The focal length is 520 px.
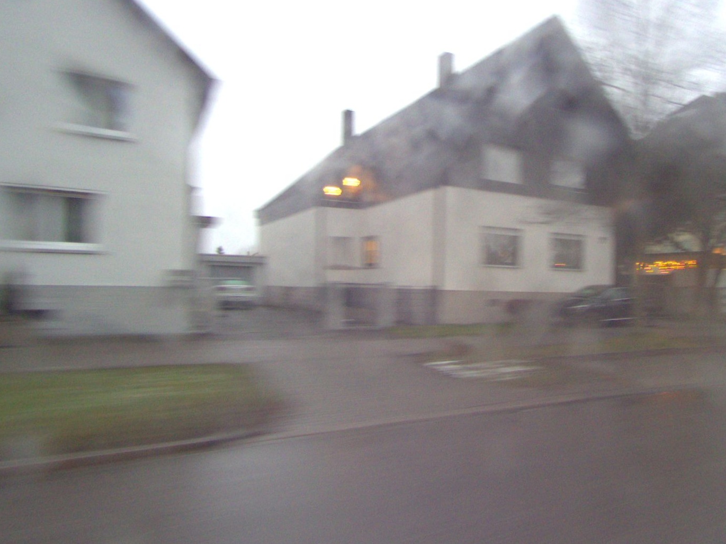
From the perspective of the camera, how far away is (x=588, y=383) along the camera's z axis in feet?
25.3

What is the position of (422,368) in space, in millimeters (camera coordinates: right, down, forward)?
(1014, 1559, 8665)

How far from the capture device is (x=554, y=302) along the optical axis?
17422 millimetres

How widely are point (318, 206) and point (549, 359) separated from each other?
14.7m

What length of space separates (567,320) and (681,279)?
29.8 feet

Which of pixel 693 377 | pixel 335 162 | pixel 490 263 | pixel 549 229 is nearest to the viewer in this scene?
pixel 693 377

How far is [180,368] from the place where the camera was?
783 cm

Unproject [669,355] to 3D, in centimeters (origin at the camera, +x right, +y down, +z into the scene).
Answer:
(655, 172, 1060)

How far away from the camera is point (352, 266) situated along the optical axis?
22.9m

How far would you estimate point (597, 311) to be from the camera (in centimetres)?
1715

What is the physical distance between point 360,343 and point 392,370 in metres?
2.83

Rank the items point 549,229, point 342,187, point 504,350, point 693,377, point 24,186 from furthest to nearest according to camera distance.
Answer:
point 342,187
point 549,229
point 24,186
point 504,350
point 693,377

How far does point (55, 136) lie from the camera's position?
12609 millimetres

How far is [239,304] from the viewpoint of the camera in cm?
2382

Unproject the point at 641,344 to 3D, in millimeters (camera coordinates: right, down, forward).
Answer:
(6426, 1602, 11508)

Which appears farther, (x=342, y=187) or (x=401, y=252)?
(x=342, y=187)

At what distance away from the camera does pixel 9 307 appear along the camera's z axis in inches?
459

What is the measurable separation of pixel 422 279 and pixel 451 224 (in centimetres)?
215

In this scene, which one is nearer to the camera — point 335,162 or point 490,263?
point 490,263

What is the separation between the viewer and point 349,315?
18328 mm

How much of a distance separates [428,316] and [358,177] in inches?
342

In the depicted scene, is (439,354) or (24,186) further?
(24,186)

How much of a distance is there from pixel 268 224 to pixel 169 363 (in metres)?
22.6
